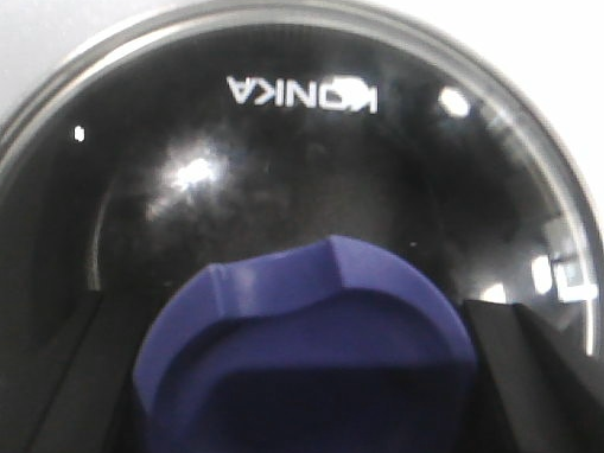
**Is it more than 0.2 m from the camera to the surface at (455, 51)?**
Nope.

